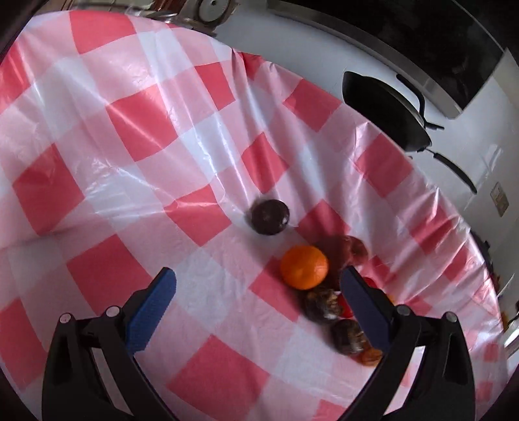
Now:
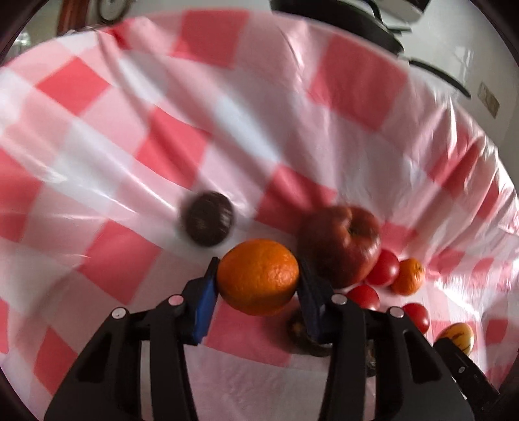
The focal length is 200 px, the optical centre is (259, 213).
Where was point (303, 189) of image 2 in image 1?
[332, 219]
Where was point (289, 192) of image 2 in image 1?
[322, 218]
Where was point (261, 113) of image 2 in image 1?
[325, 165]
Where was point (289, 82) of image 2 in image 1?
[346, 154]
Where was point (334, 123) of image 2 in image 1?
[362, 185]
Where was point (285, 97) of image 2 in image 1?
[341, 162]
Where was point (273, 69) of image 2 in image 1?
[341, 144]
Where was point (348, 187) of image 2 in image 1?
[359, 226]
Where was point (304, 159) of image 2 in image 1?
[339, 200]
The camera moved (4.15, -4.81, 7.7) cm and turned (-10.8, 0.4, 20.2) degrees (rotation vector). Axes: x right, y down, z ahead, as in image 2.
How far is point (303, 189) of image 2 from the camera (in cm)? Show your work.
In image 1: (332, 219)
Lens distortion: small
Corrected for the turn = (332, 219) rotated by (10.8, -0.4, -20.2) degrees = (323, 156)
Disparity in y = 156 - 189 = -33 px
Pixels from centre = 156 - 213 = -57 px
Depth = (focal length * move down - pixels from centre * move ahead) / disparity = (200 * (-4.81) - (-57) * 7.7) / (-33) = (-962 - (-438.9)) / (-33) = -523.1 / (-33) = 15.9 cm
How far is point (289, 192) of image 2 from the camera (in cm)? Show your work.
In image 1: (322, 218)
Lens distortion: small
Corrected for the turn = (322, 218) rotated by (10.8, -0.4, -20.2) degrees = (313, 158)
Disparity in y = 158 - 192 = -34 px
Pixels from centre = 158 - 213 = -55 px
Depth = (focal length * move down - pixels from centre * move ahead) / disparity = (200 * (-4.81) - (-55) * 7.7) / (-34) = (-962 - (-423.5)) / (-34) = -538.5 / (-34) = 15.8 cm
